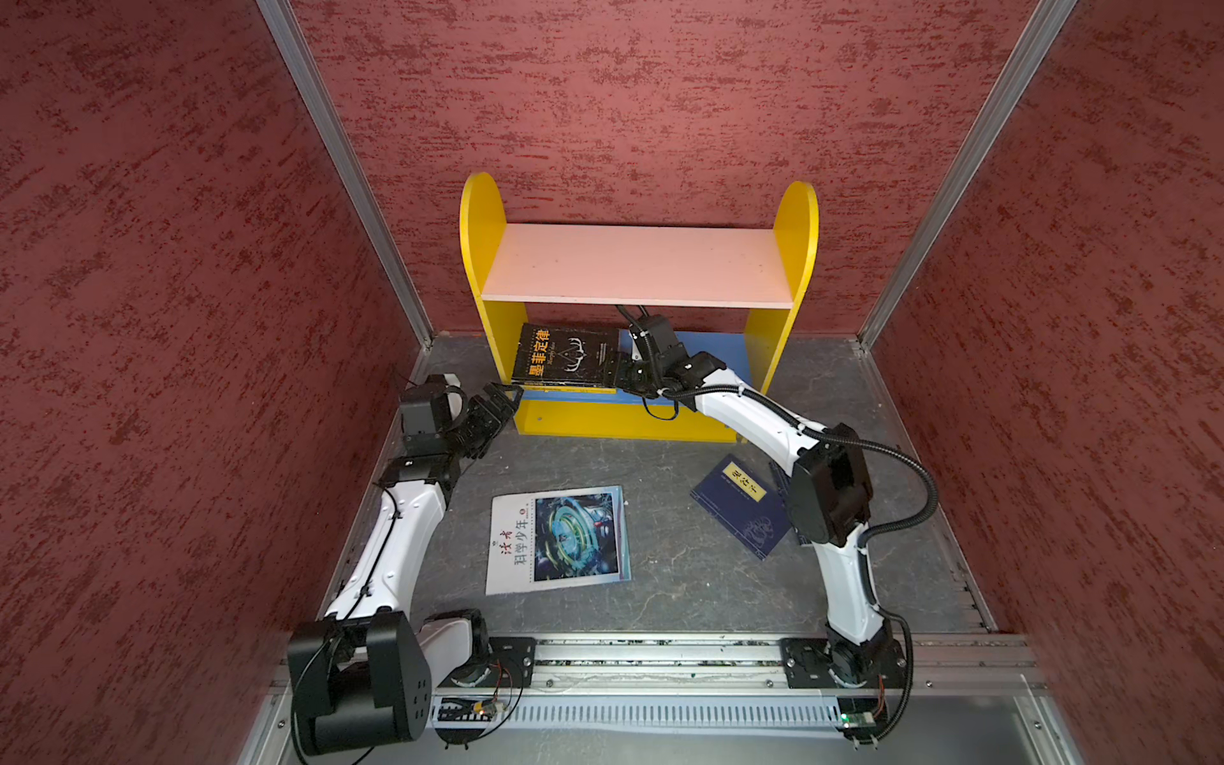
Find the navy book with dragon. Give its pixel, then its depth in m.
(760, 532), 0.899 m
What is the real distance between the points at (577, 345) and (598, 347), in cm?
4.6
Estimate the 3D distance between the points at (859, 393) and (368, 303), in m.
1.168
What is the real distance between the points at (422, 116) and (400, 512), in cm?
73.1
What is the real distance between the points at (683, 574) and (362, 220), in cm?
97.8
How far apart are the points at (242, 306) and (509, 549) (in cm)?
58.2
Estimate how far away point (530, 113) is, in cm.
84.6
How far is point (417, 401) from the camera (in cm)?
61.6
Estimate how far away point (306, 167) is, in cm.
82.0
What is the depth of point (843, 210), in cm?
100.7
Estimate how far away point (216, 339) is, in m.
0.631
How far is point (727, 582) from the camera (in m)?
0.841
